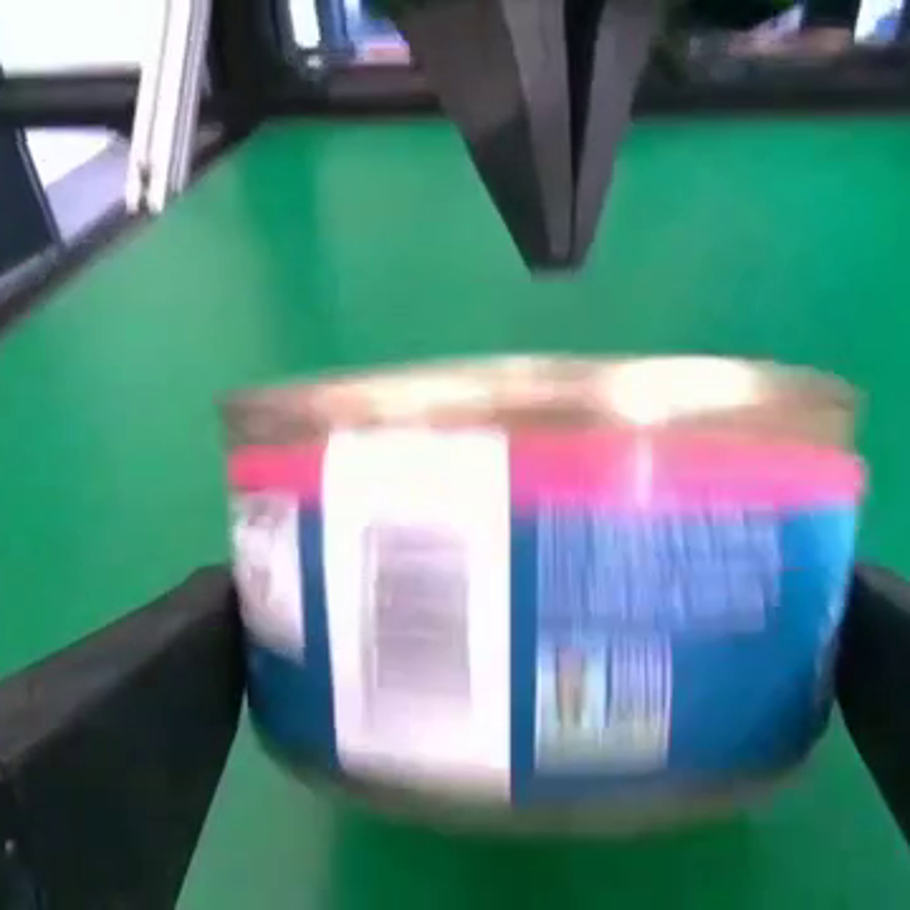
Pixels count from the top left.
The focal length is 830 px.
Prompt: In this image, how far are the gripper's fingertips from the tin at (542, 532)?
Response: 3.4cm

